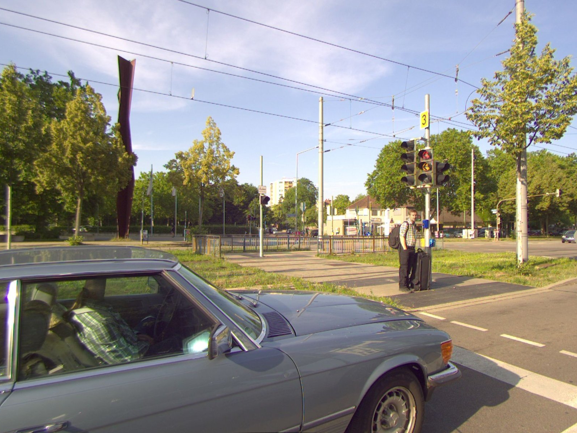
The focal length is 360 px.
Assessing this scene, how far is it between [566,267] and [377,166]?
4893 cm

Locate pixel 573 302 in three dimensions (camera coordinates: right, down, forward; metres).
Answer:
(5.42, 1.58, 6.86)

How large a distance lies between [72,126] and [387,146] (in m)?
42.4

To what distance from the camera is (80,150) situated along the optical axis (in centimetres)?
2462

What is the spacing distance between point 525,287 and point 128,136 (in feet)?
121

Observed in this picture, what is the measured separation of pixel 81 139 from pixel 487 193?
182ft

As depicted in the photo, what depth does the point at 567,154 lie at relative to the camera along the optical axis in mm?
72380

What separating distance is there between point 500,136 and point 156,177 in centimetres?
5901

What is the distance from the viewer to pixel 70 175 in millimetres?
26967

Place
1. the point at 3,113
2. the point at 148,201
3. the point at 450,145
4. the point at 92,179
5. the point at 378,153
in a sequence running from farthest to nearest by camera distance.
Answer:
the point at 148,201 > the point at 378,153 > the point at 450,145 > the point at 92,179 > the point at 3,113

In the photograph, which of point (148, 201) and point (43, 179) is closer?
point (43, 179)

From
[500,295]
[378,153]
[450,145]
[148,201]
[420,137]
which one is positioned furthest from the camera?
[148,201]

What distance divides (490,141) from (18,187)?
120ft

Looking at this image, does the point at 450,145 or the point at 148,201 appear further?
the point at 148,201

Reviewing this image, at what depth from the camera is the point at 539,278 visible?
9.14 m

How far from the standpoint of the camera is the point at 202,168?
29115mm

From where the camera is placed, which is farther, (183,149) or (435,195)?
(435,195)

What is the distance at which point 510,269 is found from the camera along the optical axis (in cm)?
1042

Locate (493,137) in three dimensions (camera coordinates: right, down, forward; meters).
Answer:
(6.15, -2.28, 10.84)

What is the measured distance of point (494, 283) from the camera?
8625 mm

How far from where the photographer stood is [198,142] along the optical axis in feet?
100

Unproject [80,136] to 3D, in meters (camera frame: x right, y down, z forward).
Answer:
(-14.25, -5.24, 24.07)

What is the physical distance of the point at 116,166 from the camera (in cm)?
2589
